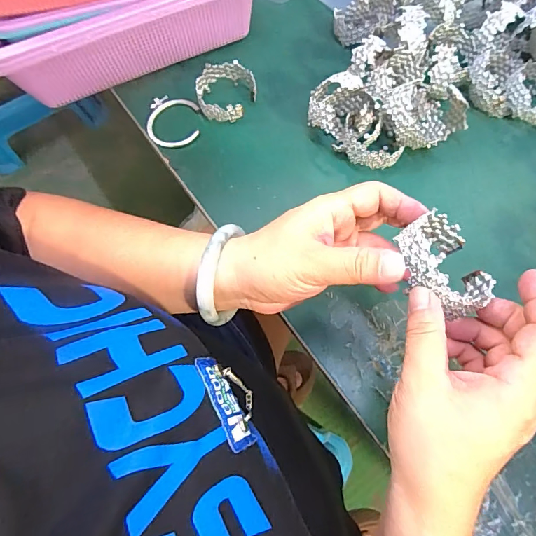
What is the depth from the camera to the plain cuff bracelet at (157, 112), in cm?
41.7
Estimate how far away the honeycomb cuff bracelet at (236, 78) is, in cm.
41.9
